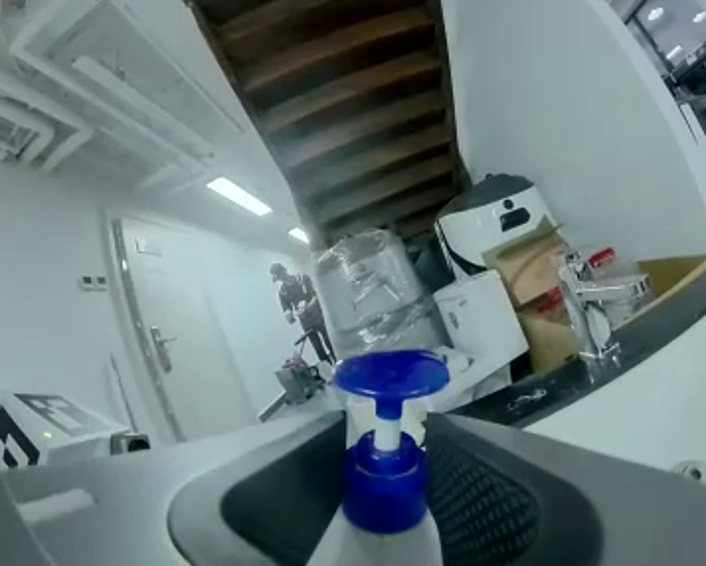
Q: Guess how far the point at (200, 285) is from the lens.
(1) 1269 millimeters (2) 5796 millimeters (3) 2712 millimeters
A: 3
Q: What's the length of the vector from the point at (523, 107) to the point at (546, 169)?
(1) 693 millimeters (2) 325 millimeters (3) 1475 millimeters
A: 2
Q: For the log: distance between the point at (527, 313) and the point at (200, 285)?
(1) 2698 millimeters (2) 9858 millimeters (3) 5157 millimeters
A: 1
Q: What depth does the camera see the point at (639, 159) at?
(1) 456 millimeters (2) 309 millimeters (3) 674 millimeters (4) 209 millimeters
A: 3
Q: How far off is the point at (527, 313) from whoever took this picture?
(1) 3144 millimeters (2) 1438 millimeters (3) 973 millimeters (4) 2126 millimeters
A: 3
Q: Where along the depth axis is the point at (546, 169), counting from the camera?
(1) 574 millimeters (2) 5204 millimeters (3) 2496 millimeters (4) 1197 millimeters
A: 4
